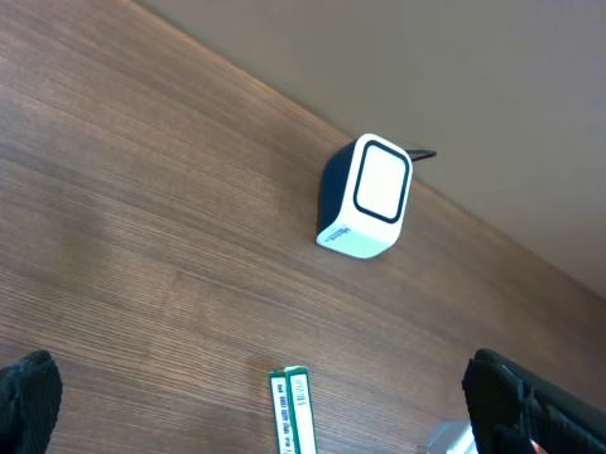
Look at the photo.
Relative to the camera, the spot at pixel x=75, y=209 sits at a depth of 339mm.
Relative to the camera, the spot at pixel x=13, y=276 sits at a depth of 295mm.
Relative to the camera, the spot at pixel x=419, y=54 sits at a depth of 479mm.
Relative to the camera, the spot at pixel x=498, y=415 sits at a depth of 87mm.
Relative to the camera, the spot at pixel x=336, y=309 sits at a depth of 471mm.
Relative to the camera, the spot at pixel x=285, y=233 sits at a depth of 466mm.
